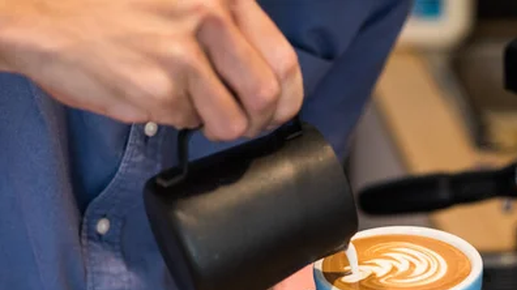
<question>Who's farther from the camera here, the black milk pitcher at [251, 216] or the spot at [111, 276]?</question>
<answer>The spot at [111, 276].</answer>
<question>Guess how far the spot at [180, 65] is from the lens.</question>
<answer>84.8 centimetres.</answer>
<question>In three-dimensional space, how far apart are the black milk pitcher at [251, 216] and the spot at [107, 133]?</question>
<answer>22.0 centimetres.</answer>
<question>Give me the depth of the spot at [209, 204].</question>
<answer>89.6 centimetres.</answer>
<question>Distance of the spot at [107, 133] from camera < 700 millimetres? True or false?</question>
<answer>False.</answer>
